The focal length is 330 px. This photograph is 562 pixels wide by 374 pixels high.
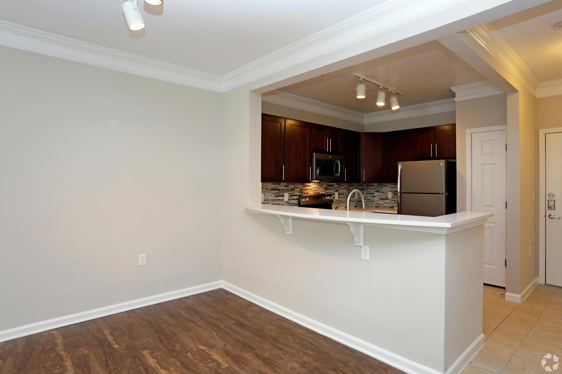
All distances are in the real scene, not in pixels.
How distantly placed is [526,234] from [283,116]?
3326 mm

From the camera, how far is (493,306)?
3490 millimetres

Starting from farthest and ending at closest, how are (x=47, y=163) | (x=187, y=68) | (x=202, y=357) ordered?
1. (x=187, y=68)
2. (x=47, y=163)
3. (x=202, y=357)

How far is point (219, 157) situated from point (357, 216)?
7.11ft

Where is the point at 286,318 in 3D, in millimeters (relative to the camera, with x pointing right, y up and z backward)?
(56, -1237, -3119)

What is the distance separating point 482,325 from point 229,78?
353cm

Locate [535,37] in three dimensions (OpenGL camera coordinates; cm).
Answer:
(220, 129, -287)

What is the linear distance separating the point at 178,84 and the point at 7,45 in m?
1.46

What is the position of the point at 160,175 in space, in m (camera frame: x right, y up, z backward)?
(-1.29, 0.13, -3.54)

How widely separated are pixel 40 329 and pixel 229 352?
1695 millimetres

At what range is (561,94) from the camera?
397 cm

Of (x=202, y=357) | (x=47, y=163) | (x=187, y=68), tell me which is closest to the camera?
(x=202, y=357)

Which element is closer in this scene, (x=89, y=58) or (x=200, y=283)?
(x=89, y=58)

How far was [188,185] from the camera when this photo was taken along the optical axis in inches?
148

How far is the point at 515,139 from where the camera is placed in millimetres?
3559

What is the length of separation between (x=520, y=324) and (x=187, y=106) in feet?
13.1

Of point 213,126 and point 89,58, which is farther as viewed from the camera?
point 213,126

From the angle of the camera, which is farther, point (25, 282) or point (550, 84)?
point (550, 84)

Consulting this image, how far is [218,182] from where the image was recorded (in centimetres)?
401

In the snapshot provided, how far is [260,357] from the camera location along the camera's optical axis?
2436 mm

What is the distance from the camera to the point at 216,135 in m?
3.98

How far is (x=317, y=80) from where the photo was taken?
13.1 feet

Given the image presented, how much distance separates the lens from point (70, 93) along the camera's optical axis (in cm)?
300
